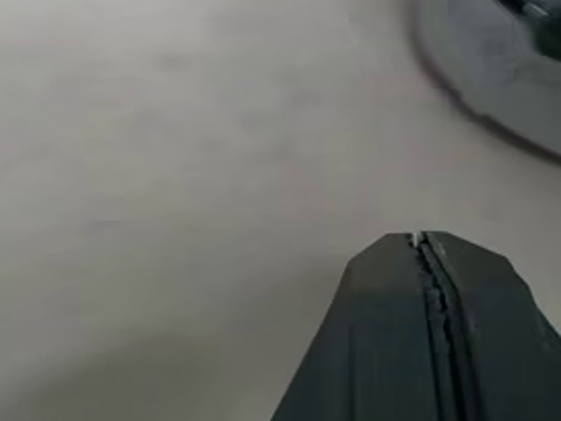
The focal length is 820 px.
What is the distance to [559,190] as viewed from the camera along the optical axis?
154 millimetres

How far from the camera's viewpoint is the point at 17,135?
0.150 m

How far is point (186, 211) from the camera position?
14.2 cm

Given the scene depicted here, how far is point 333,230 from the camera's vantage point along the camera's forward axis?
0.467 feet

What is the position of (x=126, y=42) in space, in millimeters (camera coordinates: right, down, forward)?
(-31, -35, 169)

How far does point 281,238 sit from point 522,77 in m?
0.053

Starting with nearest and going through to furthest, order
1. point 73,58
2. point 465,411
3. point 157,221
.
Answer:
point 465,411 < point 157,221 < point 73,58

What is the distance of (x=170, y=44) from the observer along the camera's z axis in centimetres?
16.9

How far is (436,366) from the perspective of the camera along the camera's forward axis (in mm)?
66

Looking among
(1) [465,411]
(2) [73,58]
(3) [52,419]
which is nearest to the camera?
(1) [465,411]

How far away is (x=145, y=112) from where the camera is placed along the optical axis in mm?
156

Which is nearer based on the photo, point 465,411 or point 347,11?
point 465,411

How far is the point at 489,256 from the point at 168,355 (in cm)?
5.6

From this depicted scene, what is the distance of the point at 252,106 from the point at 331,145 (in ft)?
0.058

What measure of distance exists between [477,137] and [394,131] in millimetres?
17

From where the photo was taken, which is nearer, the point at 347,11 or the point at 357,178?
the point at 357,178

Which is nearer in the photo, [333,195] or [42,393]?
[42,393]

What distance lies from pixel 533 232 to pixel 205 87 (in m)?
0.069

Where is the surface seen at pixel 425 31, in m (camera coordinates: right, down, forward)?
(0.030, -0.037, 0.167)

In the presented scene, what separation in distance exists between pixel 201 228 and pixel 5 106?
46 mm

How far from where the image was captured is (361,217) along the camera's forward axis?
0.145 meters

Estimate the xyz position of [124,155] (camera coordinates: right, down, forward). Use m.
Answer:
(-0.028, -0.010, 0.149)

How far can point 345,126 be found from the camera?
0.159 meters
